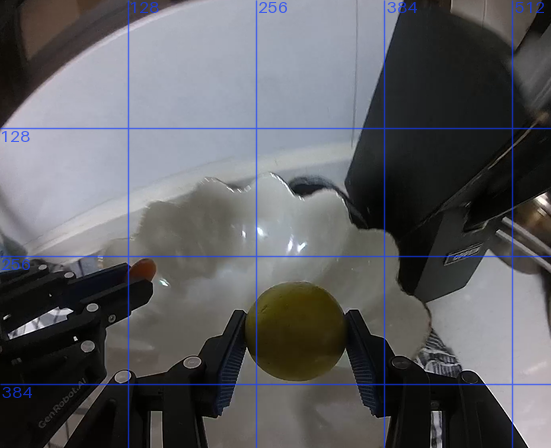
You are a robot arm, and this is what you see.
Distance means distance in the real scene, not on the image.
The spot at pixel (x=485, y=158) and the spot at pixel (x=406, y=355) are 12 centimetres apart.
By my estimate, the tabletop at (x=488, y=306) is 17 centimetres from the camera.
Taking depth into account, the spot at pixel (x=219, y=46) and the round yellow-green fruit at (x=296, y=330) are 23 centimetres apart.
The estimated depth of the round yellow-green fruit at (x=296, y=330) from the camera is 9 centimetres.
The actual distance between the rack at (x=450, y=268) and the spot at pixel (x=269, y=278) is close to 16 centimetres.
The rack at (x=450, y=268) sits 16 centimetres from the camera.
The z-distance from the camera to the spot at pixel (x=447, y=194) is 11 centimetres.
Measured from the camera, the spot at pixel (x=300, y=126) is 26 centimetres away.
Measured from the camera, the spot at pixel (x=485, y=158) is 7 centimetres away.
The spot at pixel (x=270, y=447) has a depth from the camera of 12 centimetres.
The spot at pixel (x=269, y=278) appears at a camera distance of 22 centimetres.
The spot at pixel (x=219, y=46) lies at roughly 18 centimetres from the camera.
